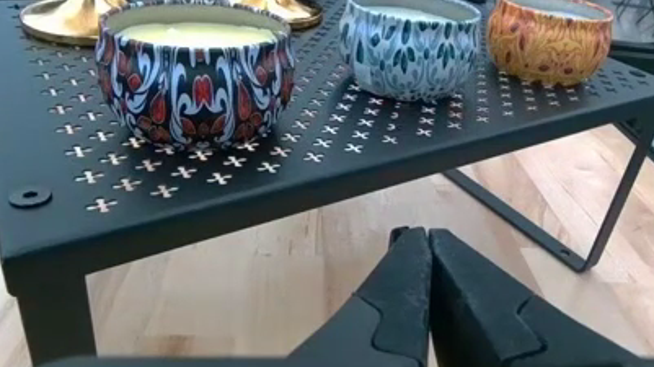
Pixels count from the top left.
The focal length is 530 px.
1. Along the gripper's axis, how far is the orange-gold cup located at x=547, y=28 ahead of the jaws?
157 mm
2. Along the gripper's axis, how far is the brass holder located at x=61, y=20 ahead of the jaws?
147 mm
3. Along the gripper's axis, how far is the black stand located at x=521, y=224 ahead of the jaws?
265 mm
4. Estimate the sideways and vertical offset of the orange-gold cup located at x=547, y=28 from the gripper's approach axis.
Right 66 mm; up 32 mm
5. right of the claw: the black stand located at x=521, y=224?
Yes
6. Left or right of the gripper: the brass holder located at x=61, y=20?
Left
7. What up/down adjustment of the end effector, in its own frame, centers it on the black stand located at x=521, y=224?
Down 123 mm
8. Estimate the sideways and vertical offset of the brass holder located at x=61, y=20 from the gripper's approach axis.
Left 156 mm; up 36 mm
